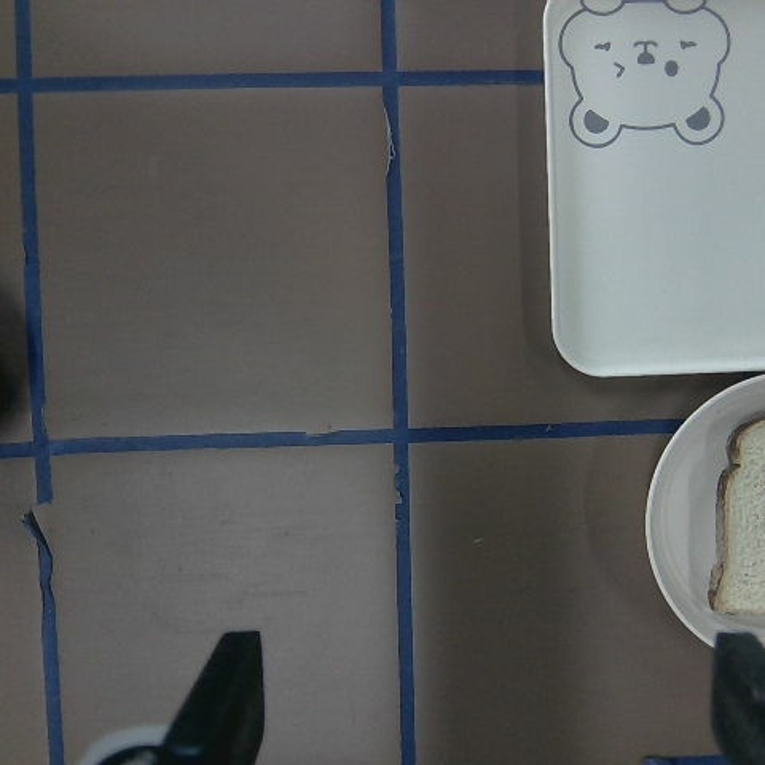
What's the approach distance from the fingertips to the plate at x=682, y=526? 0.341 m
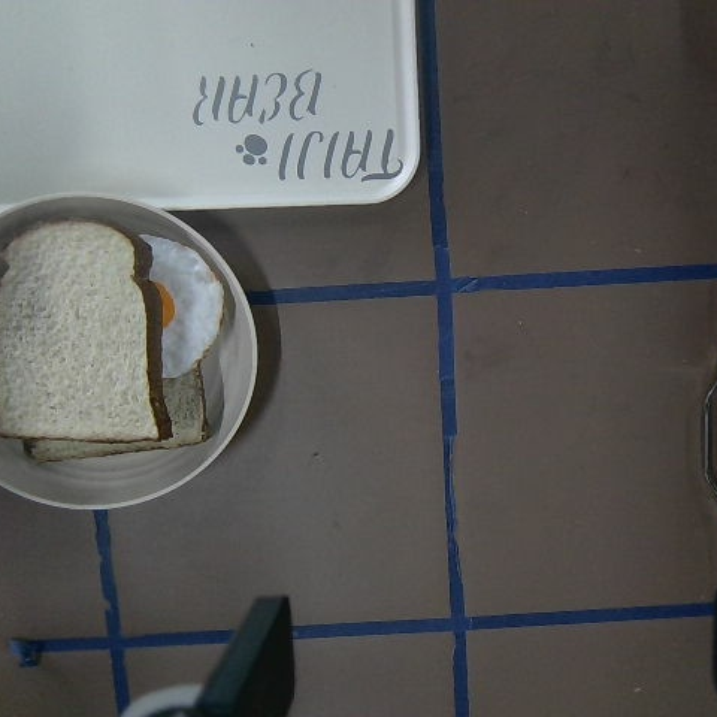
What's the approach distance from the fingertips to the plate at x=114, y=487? 0.290 m
